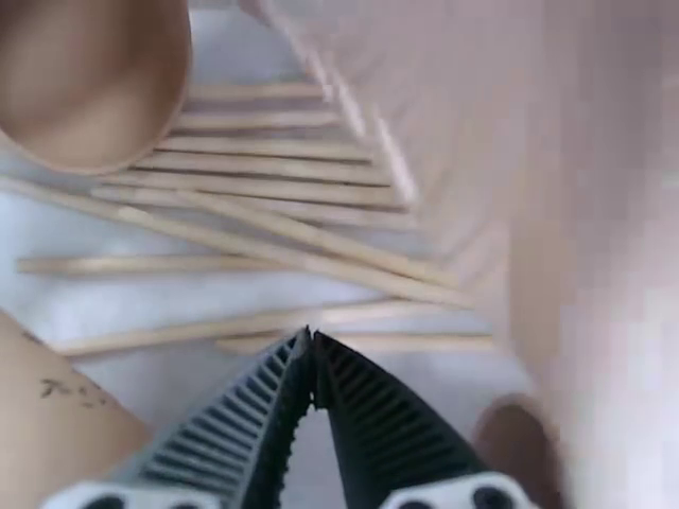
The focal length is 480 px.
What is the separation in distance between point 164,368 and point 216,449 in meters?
0.071

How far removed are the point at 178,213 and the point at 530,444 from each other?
4.76 inches

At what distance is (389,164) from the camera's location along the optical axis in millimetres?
145

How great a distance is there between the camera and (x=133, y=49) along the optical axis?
0.156 metres

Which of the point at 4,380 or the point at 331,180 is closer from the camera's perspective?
the point at 4,380

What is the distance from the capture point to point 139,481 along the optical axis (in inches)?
2.94

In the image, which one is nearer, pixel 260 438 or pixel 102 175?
pixel 260 438

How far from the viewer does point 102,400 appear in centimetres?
10.9

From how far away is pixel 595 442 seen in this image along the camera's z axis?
118mm

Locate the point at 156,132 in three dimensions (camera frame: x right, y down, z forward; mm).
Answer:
(-60, -40, 156)

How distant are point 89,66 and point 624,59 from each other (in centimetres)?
16.1

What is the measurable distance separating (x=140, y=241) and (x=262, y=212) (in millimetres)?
41

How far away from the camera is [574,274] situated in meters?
0.126

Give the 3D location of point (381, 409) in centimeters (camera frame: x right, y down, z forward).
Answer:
(0.8, 2.9, 9.1)

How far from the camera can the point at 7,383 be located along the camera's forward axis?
0.096 meters

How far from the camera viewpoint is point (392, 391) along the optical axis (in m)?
0.094

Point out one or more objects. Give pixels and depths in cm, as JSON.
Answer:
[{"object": "basket wall", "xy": [530, 159], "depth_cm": 13.5}]

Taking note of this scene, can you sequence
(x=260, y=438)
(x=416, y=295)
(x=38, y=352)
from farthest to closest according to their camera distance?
(x=416, y=295) > (x=38, y=352) > (x=260, y=438)
